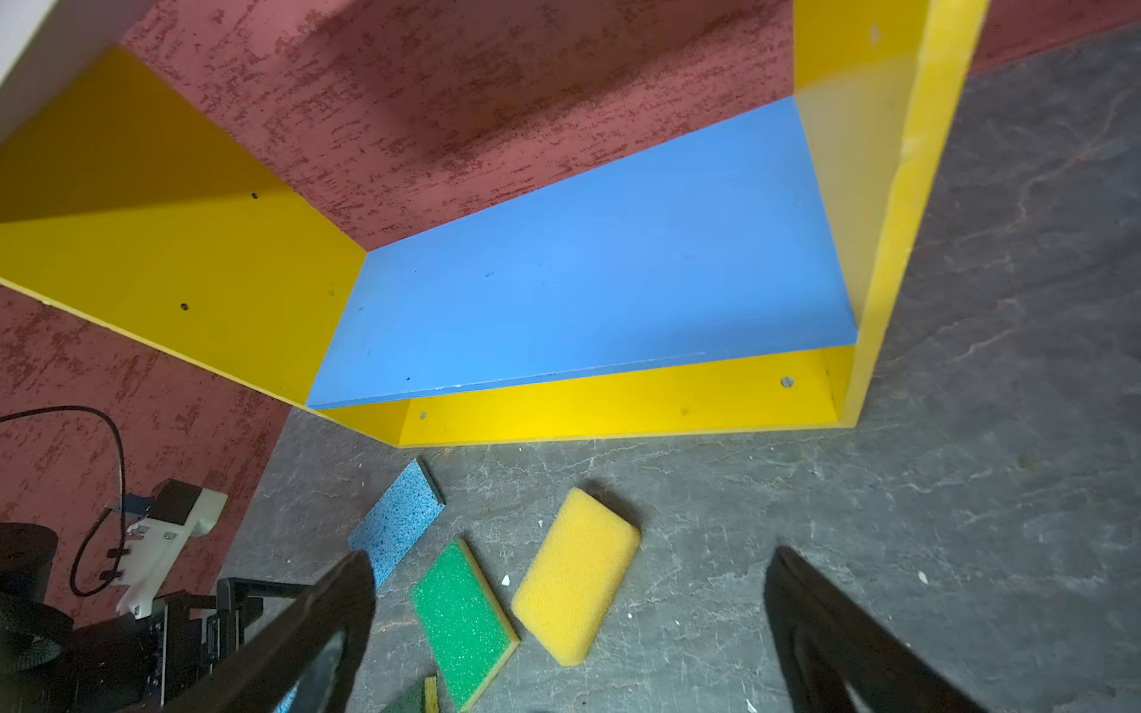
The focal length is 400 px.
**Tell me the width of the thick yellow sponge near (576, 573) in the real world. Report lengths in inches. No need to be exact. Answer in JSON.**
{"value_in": 3}

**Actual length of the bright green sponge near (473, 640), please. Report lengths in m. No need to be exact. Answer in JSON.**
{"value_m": 0.11}

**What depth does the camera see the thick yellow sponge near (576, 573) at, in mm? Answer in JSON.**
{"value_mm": 336}

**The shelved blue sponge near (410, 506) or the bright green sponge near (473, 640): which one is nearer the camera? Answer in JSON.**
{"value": "bright green sponge"}

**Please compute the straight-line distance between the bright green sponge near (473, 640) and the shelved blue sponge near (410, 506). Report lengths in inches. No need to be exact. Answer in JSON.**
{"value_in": 6}

